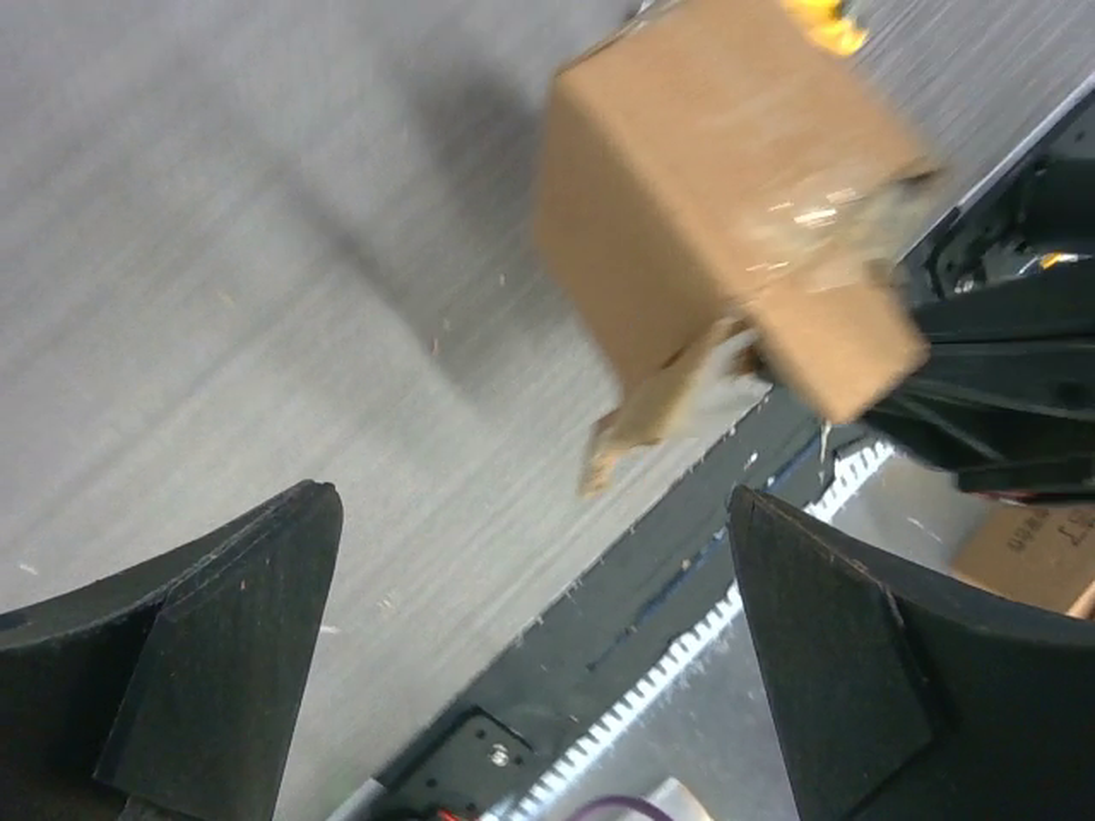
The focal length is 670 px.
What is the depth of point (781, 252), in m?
0.176
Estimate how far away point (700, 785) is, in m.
0.523
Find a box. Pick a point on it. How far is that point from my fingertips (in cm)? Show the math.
Where the fingertips would meet: at (533, 496), depth ≈ 14.9 cm
Box: at (728, 180), depth ≈ 17.7 cm
Forward = object depth - fingertip depth = 17.7 - 14.9 = 2.8 cm
Right of the fingertips ≈ 5.1 cm
Down from the fingertips ≈ -8.0 cm
Straight-line distance = √(forward² + right² + down²) = √(2.8² + 5.1² + (-8.0)²) = 9.9 cm
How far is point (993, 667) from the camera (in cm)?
6.2
